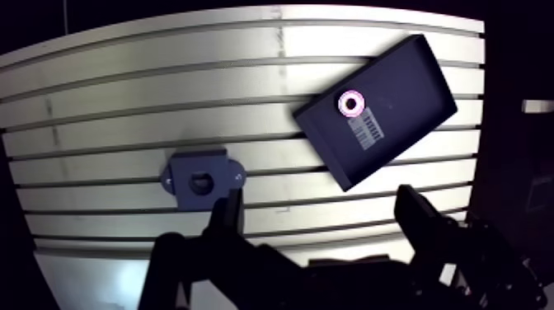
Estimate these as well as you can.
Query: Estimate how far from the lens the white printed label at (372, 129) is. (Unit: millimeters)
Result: 419
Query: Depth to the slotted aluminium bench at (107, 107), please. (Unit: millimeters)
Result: 396
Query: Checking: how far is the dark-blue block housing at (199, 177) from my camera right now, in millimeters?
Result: 433
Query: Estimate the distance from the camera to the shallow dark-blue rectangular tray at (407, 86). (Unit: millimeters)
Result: 404
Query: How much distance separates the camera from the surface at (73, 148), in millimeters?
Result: 411
